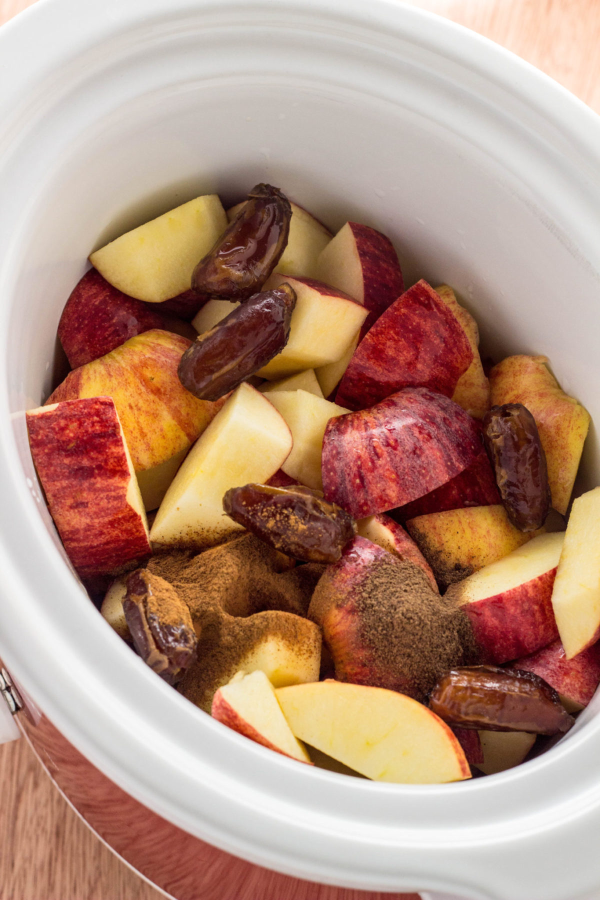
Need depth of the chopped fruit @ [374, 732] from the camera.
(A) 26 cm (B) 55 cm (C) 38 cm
(A) 26 cm
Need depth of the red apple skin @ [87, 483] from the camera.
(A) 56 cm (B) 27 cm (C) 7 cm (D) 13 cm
(B) 27 cm
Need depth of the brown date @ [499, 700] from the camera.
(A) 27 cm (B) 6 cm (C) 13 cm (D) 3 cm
(A) 27 cm
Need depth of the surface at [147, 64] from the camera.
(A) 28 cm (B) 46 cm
(A) 28 cm
